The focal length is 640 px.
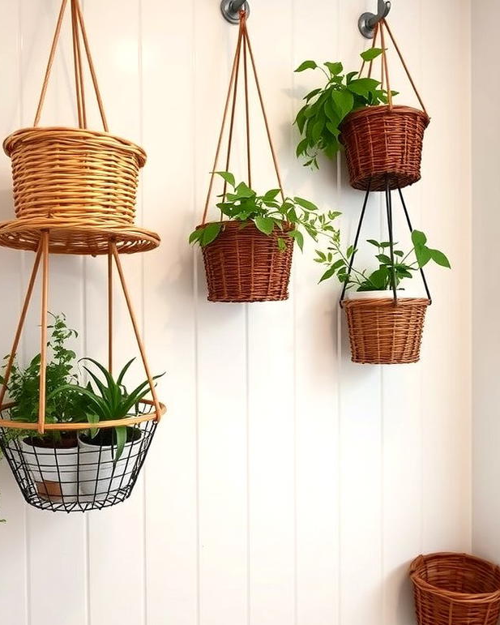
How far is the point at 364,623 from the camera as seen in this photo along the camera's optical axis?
148 cm

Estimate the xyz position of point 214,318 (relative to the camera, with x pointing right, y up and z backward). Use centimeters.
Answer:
(-7, -1, -134)

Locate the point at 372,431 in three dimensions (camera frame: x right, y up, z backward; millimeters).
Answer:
(288, -280, -1502)

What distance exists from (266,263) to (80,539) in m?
0.63

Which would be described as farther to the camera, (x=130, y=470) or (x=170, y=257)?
(x=170, y=257)

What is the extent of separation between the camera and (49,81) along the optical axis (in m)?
1.21

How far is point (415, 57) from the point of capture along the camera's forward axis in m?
1.56

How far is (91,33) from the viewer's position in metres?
1.25

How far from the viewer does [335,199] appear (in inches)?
57.6

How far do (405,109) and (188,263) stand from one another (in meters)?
0.53

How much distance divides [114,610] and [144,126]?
958 mm

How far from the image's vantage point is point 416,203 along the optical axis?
1556 mm

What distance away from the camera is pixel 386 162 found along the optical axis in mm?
1294

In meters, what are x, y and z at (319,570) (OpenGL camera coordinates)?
(0.16, -0.58, -1.44)

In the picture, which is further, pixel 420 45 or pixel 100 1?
pixel 420 45

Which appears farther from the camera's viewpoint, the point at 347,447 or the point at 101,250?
the point at 347,447

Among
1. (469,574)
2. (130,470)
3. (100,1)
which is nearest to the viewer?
(130,470)

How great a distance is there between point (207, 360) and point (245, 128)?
1.64 feet

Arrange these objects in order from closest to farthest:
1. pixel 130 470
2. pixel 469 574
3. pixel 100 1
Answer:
pixel 130 470
pixel 100 1
pixel 469 574

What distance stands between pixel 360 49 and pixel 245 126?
359 mm

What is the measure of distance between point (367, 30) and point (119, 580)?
131cm

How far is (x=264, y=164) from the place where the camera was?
4.57 feet

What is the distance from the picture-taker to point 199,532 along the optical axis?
1.32 metres
